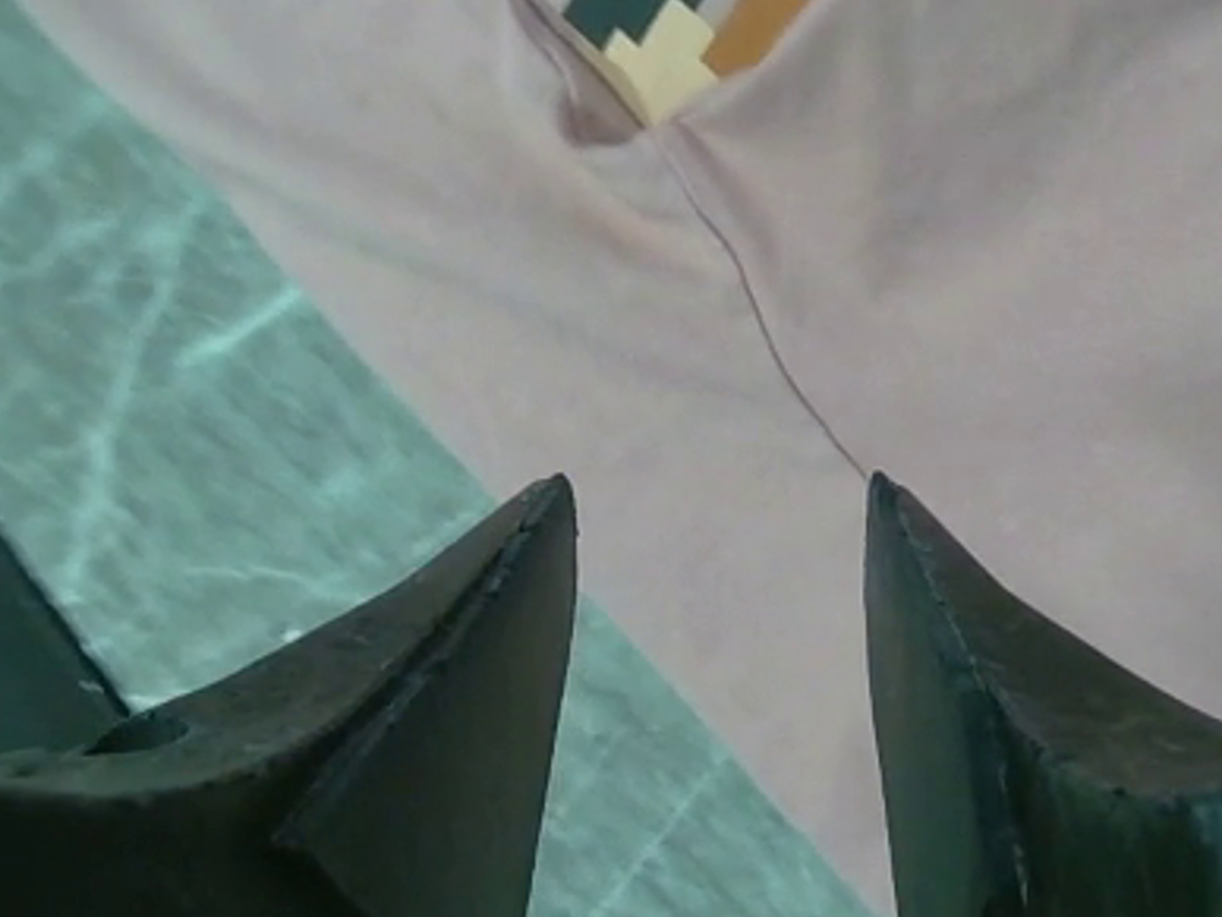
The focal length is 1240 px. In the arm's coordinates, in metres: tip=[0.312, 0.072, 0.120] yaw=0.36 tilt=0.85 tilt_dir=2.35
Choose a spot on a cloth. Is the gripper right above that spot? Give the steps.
Cloth: at (1220, 190)
Going straight down, the gripper lands at: (969, 395)
Error right in the picture ≈ 0.046 m
Error up in the picture ≈ 0.040 m
Picture right, in the arm's axes = (cos(yaw), sin(yaw)) = (cos(0.36), sin(0.36)) = (0.936, 0.352)
Picture up, in the arm's axes = (-sin(yaw), cos(yaw)) = (-0.352, 0.936)
Move = error right × picture right + error up × picture up = 0.046 × (0.936, 0.352) + 0.040 × (-0.352, 0.936) = (0.029, 0.054) m
Goal = tip + move = (0.312, 0.072) + (0.029, 0.054) = (0.341, 0.126) m
Length of the move = √(0.029² + 0.054²) = 0.061 m
Lined up (within 0.02 m)? 0.061 ≥ 0.02, so no
